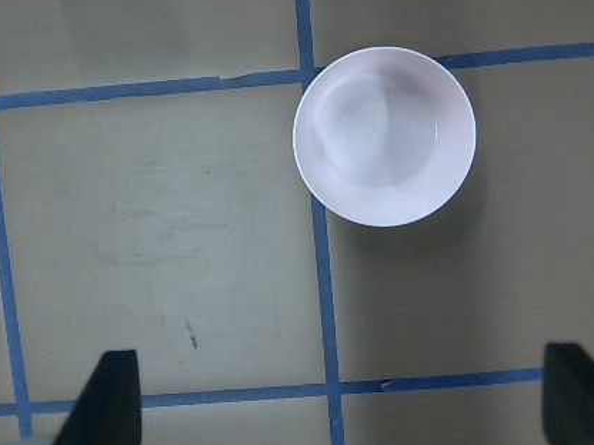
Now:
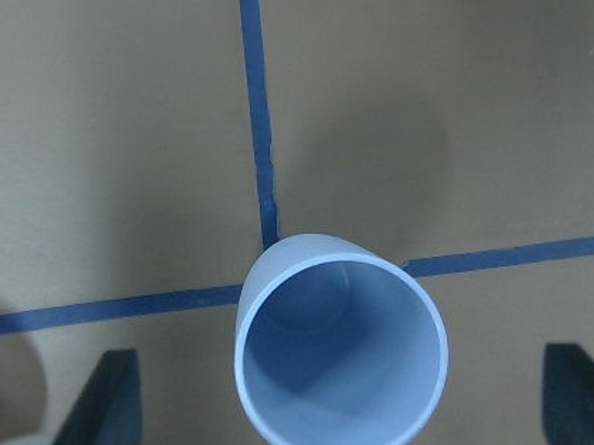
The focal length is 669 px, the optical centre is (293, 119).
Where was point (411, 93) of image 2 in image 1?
out of view
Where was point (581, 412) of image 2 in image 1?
on the gripper
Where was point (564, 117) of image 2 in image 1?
out of view
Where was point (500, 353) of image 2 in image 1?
out of view
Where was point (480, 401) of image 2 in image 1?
out of view
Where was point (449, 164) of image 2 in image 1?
out of view
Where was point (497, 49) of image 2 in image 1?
out of view
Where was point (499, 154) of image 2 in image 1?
out of view
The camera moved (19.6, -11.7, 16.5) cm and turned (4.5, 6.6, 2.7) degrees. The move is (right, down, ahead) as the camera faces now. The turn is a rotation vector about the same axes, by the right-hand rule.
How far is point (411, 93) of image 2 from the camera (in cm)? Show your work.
Same point in image 1: out of view, so can't triangulate
Estimated depth ≈ 32.0 cm
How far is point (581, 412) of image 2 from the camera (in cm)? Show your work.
Same point in image 1: it moves with the camera, so can't triangulate
Estimated depth ≈ 11.8 cm
